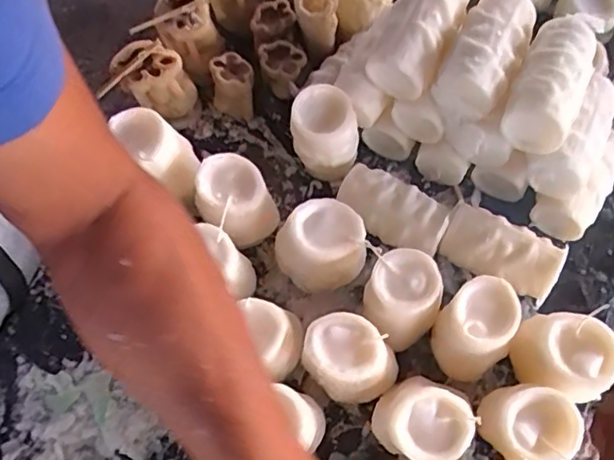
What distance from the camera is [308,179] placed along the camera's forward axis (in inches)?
25.63

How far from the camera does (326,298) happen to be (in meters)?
0.605

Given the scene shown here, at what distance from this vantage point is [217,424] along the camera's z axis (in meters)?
0.313

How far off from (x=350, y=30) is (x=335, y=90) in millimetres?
132

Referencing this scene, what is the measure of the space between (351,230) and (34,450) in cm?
36.2

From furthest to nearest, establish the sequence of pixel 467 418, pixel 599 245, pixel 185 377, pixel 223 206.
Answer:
pixel 599 245, pixel 223 206, pixel 467 418, pixel 185 377

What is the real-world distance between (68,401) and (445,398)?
0.359 m

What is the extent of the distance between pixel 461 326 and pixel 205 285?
22.9cm

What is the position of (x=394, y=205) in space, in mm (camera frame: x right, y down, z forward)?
(89, -24, 577)

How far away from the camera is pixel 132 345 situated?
336 millimetres

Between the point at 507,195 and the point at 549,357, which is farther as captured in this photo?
the point at 507,195

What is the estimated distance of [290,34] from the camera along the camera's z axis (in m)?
0.661

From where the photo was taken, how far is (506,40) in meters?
0.513

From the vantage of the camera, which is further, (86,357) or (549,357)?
(86,357)

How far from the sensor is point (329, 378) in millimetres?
471

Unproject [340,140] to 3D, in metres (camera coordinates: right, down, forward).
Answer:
(0.034, -0.084, 0.557)

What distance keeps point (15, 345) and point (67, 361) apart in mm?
54

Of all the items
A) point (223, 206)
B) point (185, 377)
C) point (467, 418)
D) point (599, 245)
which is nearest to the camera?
point (185, 377)

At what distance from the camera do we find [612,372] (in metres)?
0.438

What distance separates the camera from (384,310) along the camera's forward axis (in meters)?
0.496

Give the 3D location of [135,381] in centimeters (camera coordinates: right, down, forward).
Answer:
(-10.0, 9.0, 34.5)

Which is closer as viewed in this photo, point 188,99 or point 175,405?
point 175,405

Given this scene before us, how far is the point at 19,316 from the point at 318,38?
42.1cm
